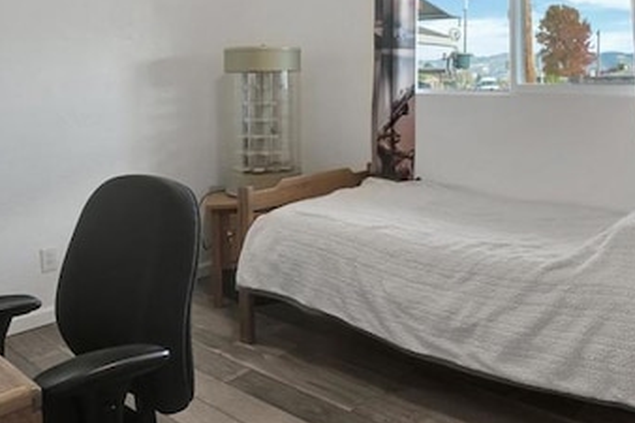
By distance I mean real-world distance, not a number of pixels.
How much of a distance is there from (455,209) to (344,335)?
817 mm

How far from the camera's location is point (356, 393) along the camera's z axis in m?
2.52

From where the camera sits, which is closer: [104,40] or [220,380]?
[220,380]

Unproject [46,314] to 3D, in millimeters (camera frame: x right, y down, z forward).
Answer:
(-1366, 522, 3288)

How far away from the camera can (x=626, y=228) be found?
75.7 inches

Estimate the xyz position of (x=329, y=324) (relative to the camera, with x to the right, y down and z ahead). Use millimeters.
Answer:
(66, 580, 3291)

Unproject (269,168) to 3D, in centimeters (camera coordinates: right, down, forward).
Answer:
(-28, -25, 374)

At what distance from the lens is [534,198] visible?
308 centimetres

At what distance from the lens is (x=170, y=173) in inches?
147

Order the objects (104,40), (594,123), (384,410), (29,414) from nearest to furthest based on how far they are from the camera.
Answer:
1. (29,414)
2. (384,410)
3. (594,123)
4. (104,40)

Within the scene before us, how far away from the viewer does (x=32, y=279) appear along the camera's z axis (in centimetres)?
324

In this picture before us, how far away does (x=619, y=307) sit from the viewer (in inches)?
71.5

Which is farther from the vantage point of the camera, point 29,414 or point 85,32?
point 85,32

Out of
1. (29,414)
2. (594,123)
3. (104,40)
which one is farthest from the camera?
(104,40)

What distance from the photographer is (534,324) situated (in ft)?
6.51

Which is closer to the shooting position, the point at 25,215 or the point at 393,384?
the point at 393,384

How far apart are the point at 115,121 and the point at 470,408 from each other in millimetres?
2310

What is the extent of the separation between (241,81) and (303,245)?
1.40m

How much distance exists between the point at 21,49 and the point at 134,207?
1982mm

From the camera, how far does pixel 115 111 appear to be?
11.3 feet

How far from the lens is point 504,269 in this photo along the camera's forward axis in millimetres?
2079

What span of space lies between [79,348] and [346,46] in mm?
2617

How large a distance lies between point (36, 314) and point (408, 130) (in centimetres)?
213
